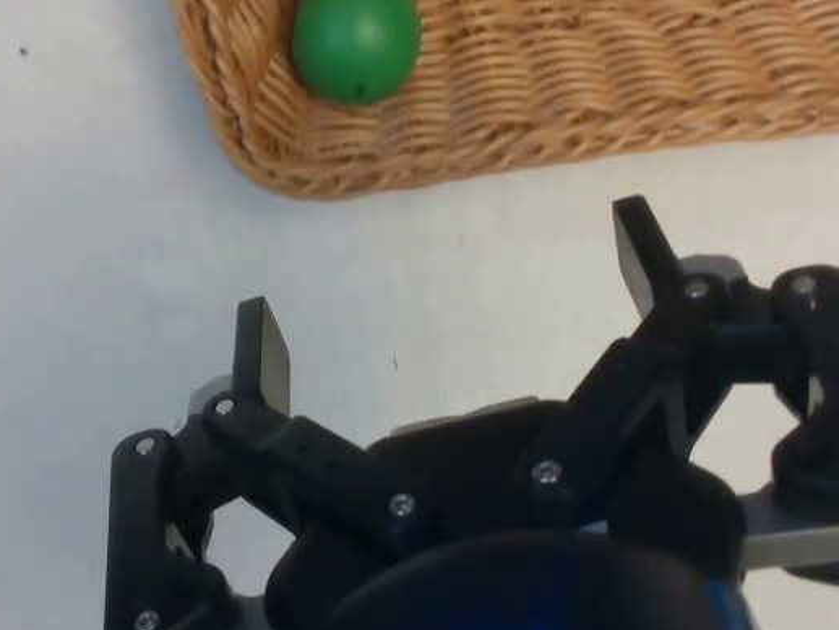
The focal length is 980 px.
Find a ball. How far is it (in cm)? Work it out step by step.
Position in the image: (354, 44)
Edges: (291, 52), (417, 52)
Size in pixels = 417 − 291 = 126 px
True size ≈ 4.4 cm
Depth = focal length × true size / size in pixels = 980 × 4.4 / 126 = 34.2 cm
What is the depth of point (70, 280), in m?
0.438
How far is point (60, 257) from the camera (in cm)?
43.1
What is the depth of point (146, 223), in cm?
42.0
